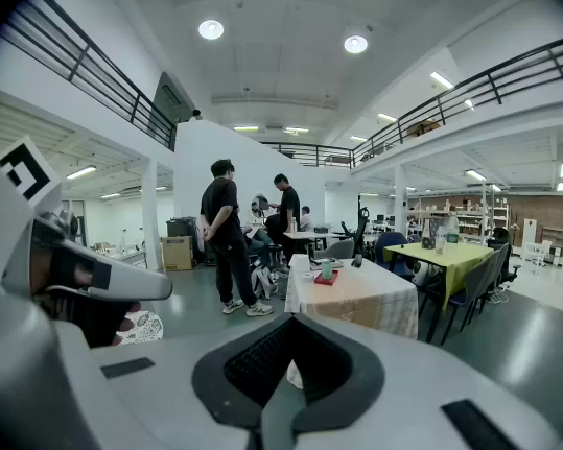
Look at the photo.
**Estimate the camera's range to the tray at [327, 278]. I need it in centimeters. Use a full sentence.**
The tray at [327, 278] sits 82.5 cm from the camera.

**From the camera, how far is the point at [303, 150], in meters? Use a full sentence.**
The point at [303, 150] appears at a camera distance of 5.276 m.

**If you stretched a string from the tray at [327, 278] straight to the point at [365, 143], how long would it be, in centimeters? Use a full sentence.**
The 3D distance between the tray at [327, 278] and the point at [365, 143] comes to 545.8 cm.

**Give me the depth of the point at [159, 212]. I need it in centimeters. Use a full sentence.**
From the viewpoint of this photo, the point at [159, 212] is 378.6 cm away.

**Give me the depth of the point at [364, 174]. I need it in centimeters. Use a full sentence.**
The point at [364, 174] appears at a camera distance of 472.7 cm.

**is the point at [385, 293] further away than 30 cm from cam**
Yes

